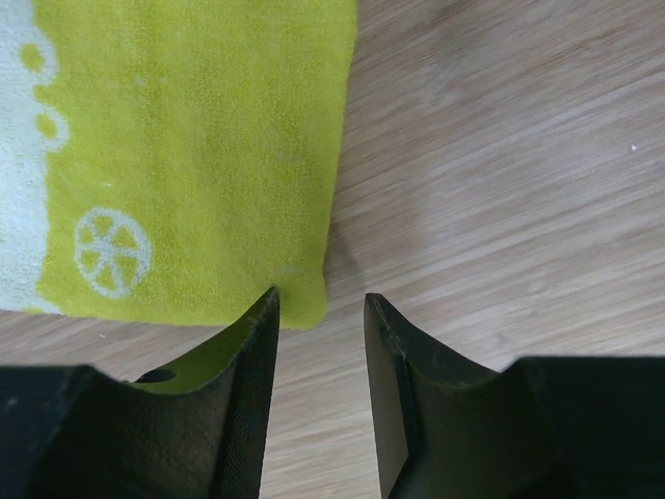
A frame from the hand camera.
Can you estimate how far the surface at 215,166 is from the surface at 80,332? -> My estimate is 114 millimetres.
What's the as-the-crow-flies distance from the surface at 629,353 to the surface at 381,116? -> roughly 139 millimetres
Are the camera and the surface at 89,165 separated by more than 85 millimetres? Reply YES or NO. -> YES
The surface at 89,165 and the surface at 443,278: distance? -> Just about 131 millimetres.
